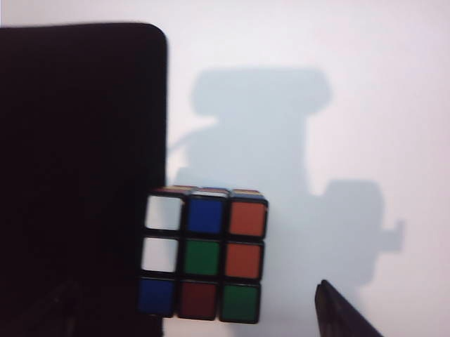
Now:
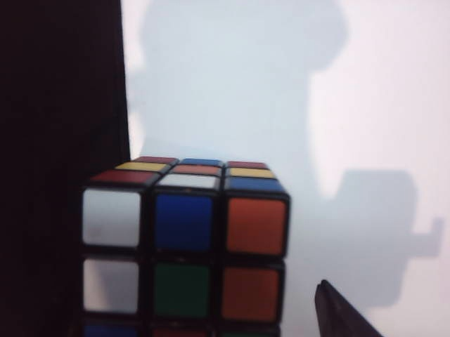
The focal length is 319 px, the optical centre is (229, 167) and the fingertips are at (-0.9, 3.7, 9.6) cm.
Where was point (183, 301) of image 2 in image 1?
[202, 264]
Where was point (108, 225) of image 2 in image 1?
[161, 217]
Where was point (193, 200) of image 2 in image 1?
[211, 203]
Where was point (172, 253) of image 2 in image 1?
[197, 234]
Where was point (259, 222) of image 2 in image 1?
[249, 216]
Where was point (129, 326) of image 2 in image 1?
[168, 280]
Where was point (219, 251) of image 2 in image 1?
[224, 233]
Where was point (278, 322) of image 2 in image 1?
[260, 280]
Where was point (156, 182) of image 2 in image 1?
[190, 194]
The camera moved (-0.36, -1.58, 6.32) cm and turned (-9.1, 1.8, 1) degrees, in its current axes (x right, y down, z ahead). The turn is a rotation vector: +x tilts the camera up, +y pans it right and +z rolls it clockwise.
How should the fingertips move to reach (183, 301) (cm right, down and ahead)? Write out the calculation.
Same point in image 1: (202, 264)
Lens distortion: small
With the camera's turn undone = (202, 264) rotated by (9.1, -1.8, -1) degrees = (194, 211)
Shift in y = 211 - 301 = -90 px
Pixels from centre = 211 - 167 = 44 px
Depth = (focal length * move down - pixels from centre * move ahead) / shift = (319 * (-1.58) - 44 * 6.32) / (-90) = (-504.02 - 278.08) / (-90) = -782.1 / (-90) = 8.7 cm
Right of the camera = (x - centre x) * depth / focal length = (183 - 229) * 8.7 / 319 = -1.3 cm
Down from the camera = (y - centre y) * depth / focal length = (301 - 167) * 8.7 / 319 = 3.7 cm
From the fingertips = (right, down, depth) - fingertips = (-1.3, 3.7, 8.7) - (-0.9, 3.7, 9.6) = (-0.4, 0.0, -0.9) cm
Would closing now pinch that exact spot? yes
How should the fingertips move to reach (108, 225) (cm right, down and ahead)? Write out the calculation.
Same point in image 1: (161, 217)
Lens distortion: small
With the camera's turn undone = (161, 217) rotated by (9.1, -1.8, -1) degrees = (152, 167)
Shift in y = 167 - 225 = -58 px
Pixels from centre = 167 - 167 = 0 px
Depth = (focal length * move down - pixels from centre * move ahead) / shift = (319 * (-1.58) - 0 * 6.32) / (-58) = (-504.02 - 0) / (-58) = -504.02 / (-58) = 8.7 cm
Right of the camera = (x - centre x) * depth / focal length = (108 - 229) * 8.7 / 319 = -3.3 cm
Down from the camera = (y - centre y) * depth / focal length = (225 - 167) * 8.7 / 319 = 1.6 cm
From the fingertips = (right, down, depth) - fingertips = (-3.3, 1.6, 8.7) - (-0.9, 3.7, 9.6) = (-2.4, -2.1, -0.9) cm
Would closing now pinch that exact spot? no
